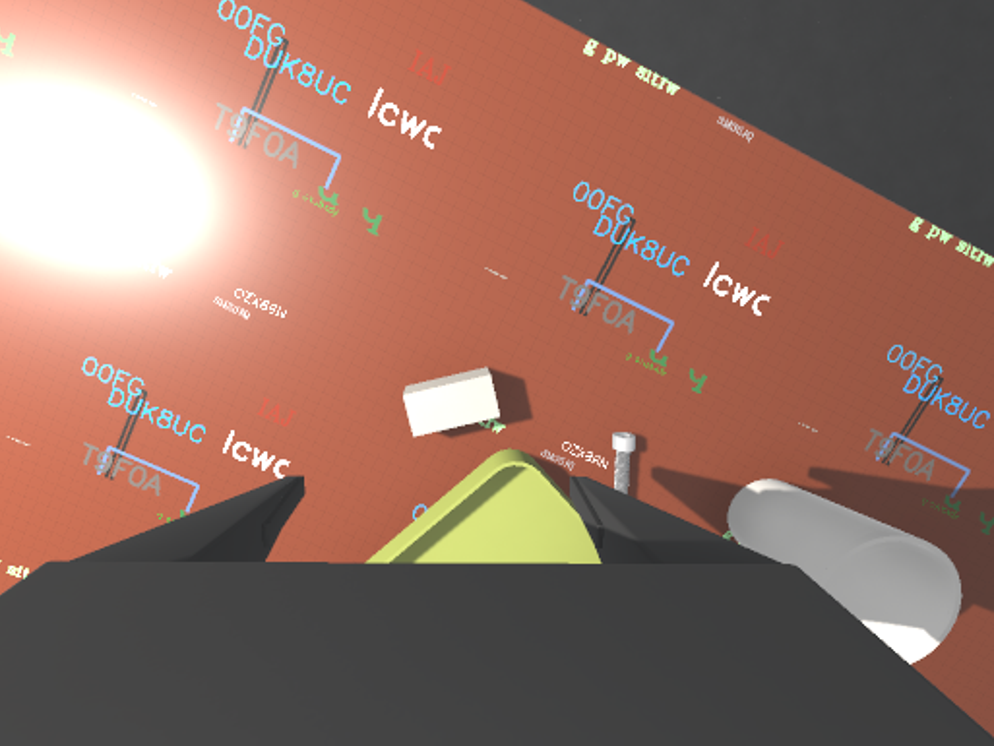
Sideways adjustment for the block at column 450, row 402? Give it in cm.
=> 0.3 cm right
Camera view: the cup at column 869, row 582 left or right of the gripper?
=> right
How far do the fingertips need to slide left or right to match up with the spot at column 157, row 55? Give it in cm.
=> 18.5 cm left
